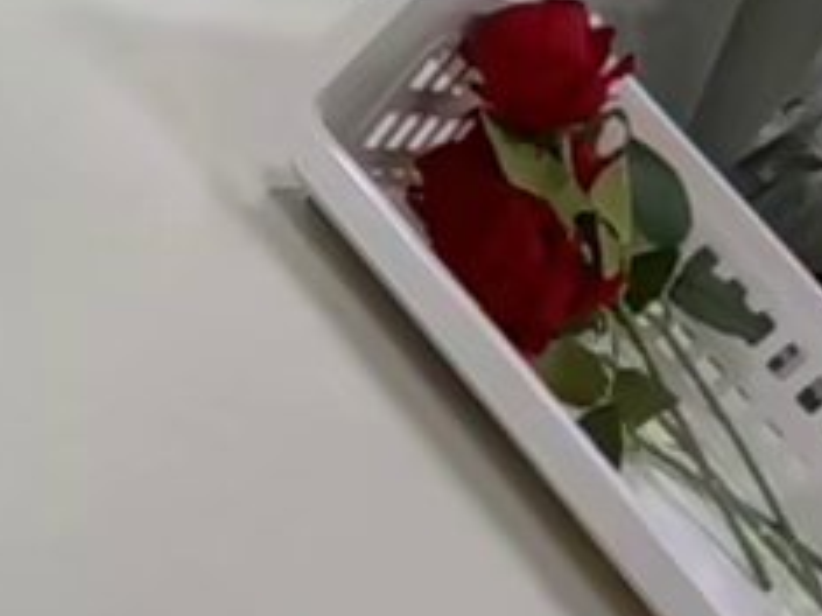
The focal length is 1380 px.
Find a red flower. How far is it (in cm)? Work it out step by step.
Location: (533, 68)
Edges: (485, 93), (610, 30)
Size in the image = sqrt((610 - 485)^2 + (93 - 30)^2) = 140 px
True size ≈ 6.8 cm
Distance from the camera = focal length * true size / size in the image = 1380 * 6.8 / 140 = 67.0 cm
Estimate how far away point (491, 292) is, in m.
0.619
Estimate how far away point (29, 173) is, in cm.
48.5
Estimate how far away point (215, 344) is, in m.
0.493
